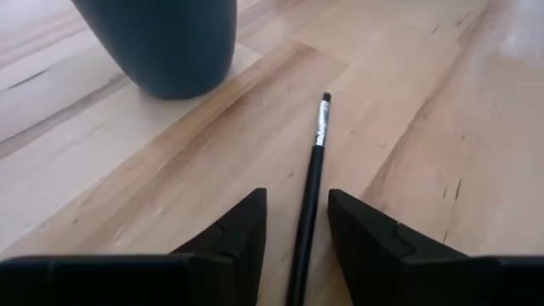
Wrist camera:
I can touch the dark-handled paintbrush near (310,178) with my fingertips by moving 0.5cm to the right, 0.6cm up and 1.1cm forward.
